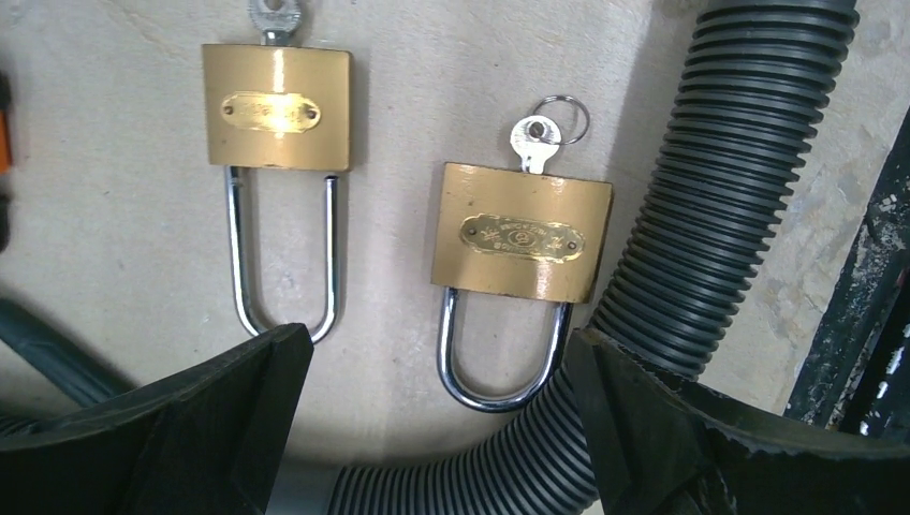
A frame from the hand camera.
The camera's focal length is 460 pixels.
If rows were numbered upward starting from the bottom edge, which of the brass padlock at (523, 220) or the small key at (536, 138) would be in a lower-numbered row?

the brass padlock

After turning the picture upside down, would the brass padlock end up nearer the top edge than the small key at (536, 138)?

yes

